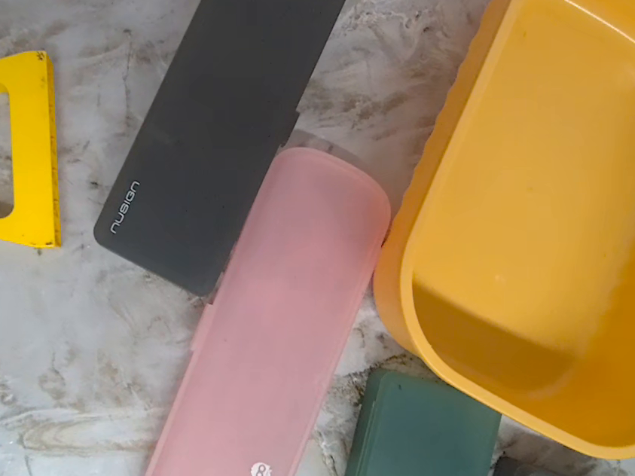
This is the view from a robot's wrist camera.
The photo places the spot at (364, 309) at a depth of 30.1 cm.
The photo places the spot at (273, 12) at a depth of 27.5 cm.
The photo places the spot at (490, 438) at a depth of 29.0 cm.
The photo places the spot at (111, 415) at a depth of 25.6 cm.
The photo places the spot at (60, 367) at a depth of 25.0 cm.
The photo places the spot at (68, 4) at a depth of 26.9 cm.
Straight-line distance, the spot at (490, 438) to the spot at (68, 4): 32.1 cm.
